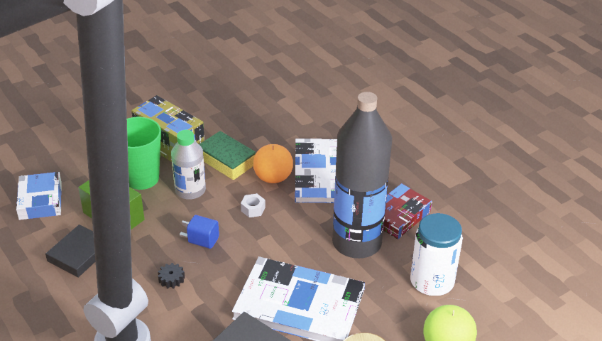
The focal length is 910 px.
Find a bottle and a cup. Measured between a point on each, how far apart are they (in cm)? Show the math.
Bottle: pixel (188, 166), depth ~ 162.5 cm
Cup: pixel (145, 155), depth ~ 163.2 cm
Gap in the image plane ~ 8.1 cm
Depth gap = 163.2 - 162.5 = 0.7 cm
Total distance = sqrt(gap in the image plane**2 + depth gap**2) = sqrt(8.1**2 + 0.7**2) = 8.1 cm
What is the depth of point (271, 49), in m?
2.06
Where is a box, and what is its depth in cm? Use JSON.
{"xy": [404, 210], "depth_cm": 161.8}
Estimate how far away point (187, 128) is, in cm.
171.4
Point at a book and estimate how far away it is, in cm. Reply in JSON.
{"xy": [315, 170], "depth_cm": 172.1}
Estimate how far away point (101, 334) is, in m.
1.39
